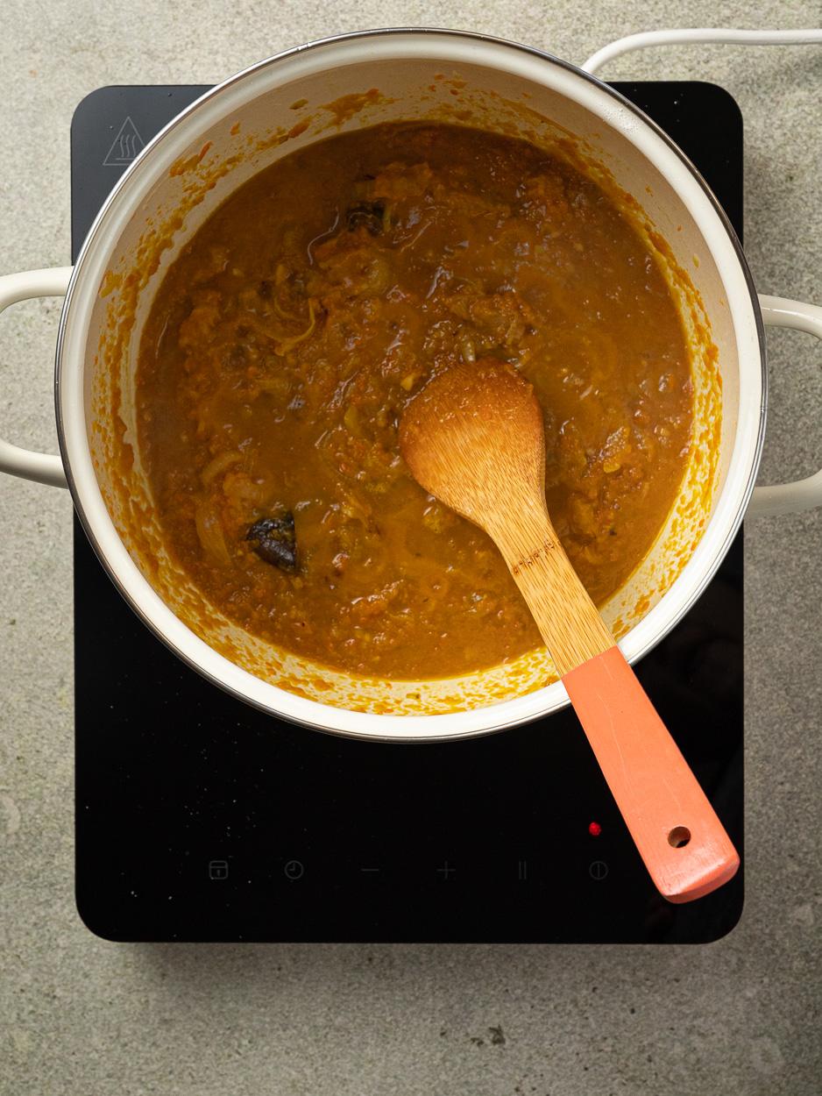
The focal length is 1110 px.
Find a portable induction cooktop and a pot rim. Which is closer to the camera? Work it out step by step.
Portable induction cooktop: at (374, 806), depth ≈ 47.0 cm
Pot rim: at (313, 707), depth ≈ 40.9 cm
Compare the depths: 40.9 < 47.0
Answer: pot rim
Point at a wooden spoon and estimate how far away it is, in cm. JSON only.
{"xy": [598, 679], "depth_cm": 39.2}
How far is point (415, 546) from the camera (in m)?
0.454
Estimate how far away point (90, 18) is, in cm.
49.4
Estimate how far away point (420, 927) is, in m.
0.473
